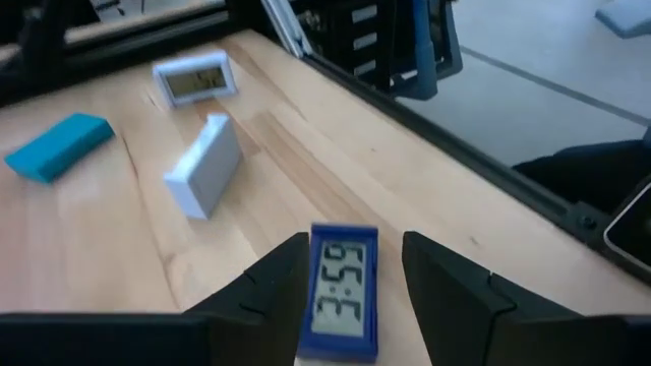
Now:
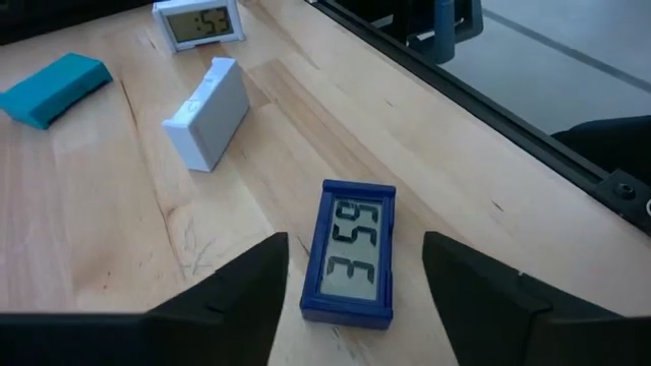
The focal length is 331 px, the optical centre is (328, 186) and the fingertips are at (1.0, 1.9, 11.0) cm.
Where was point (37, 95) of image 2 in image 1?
[44, 153]
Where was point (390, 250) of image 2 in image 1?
[374, 288]
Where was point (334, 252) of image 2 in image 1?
[323, 292]
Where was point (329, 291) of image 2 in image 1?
[319, 329]
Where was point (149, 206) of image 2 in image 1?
[149, 255]
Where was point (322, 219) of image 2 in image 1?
[312, 260]
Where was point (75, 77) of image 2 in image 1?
[80, 136]
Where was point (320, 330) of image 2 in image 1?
out of view
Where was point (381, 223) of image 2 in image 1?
[366, 262]
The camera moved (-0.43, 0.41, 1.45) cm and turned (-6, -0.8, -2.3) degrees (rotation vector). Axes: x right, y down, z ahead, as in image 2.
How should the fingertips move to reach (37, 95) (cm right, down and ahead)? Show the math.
Same point in image 1: (44, 153)
Lens distortion: small
Without the rotation = (44, 153) rotated by (6, 0.8, 2.3) degrees = (49, 107)
Shift in x = 49 - 37 = 12 px
Pixels from centre = 49 - 328 = -279 px
Depth = (focal length * move right - pixels from centre * move ahead) / shift = (331 * (-0.43) - (-279) * 1.45) / 12 = (-142.33 - (-404.55)) / 12 = 262.22 / 12 = 21.9 cm
Right of the camera: about -19.6 cm
Down from the camera: about -6.1 cm
From the fingertips = (right, down, depth) - fingertips = (-19.6, -6.1, 21.9) - (1.0, 1.9, 11.0) = (-20.6, -8.0, 10.9) cm
Between the fingers? no
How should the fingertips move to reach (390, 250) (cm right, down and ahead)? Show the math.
Same point in image 1: (374, 288)
Lens distortion: small
Without the rotation = (374, 288) rotated by (6, 0.8, 2.3) degrees = (374, 253)
Shift in x = 374 - 390 = -16 px
Pixels from centre = 374 - 328 = 46 px
Depth = (focal length * move right - pixels from centre * move ahead) / shift = (331 * (-0.43) - 46 * 1.45) / (-16) = (-142.33 - 66.7) / (-16) = -209.03 / (-16) = 13.1 cm
Right of the camera = (x - centre x) * depth / focal length = (390 - 328) * 13.1 / 331 = 2.5 cm
Down from the camera = (y - centre y) * depth / focal length = (250 - 186) * 13.1 / 331 = 2.5 cm
From the fingertips = (right, down, depth) - fingertips = (2.5, 2.5, 13.1) - (1.0, 1.9, 11.0) = (1.5, 0.6, 2.1) cm
Between the fingers? no
